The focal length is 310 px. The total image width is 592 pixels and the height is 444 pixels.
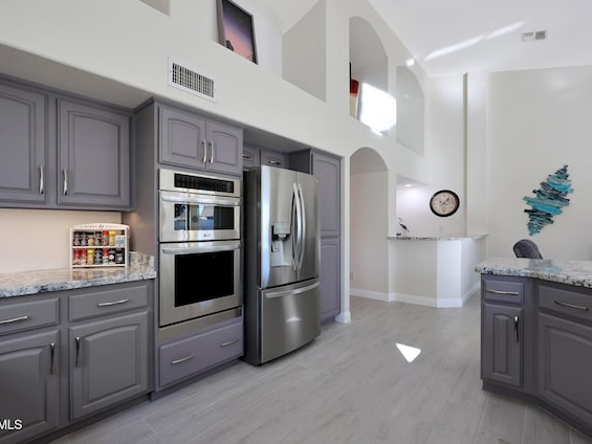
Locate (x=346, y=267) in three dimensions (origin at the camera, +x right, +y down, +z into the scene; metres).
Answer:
(0.62, 0.57, 3.94)

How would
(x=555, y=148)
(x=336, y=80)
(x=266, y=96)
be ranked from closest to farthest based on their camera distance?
(x=266, y=96) → (x=336, y=80) → (x=555, y=148)

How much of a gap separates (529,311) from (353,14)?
3.82 m

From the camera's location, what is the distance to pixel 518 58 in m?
5.62

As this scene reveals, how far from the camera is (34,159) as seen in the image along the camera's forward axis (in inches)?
72.3

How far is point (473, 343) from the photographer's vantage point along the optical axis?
3.26 m

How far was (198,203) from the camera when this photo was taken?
2.31 meters

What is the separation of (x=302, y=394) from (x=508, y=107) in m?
6.52

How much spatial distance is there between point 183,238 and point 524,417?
2.51 meters

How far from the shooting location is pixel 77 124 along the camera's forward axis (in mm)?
2018

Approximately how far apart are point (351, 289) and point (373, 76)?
3560 mm

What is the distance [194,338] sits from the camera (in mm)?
2288

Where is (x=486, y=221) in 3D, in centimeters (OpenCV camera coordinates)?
(367, -1, 620)

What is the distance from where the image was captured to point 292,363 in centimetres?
274

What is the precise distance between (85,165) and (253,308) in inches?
65.9

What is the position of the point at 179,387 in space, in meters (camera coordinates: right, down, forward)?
(-0.86, 1.22, 2.26)

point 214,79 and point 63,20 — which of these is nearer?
point 63,20

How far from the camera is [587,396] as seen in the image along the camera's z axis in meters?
1.77

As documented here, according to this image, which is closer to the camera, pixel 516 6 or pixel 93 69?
pixel 93 69

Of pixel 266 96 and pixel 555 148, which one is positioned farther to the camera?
pixel 555 148

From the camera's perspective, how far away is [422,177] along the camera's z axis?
247 inches

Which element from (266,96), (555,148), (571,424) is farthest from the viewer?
(555,148)

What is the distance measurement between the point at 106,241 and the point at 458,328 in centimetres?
381
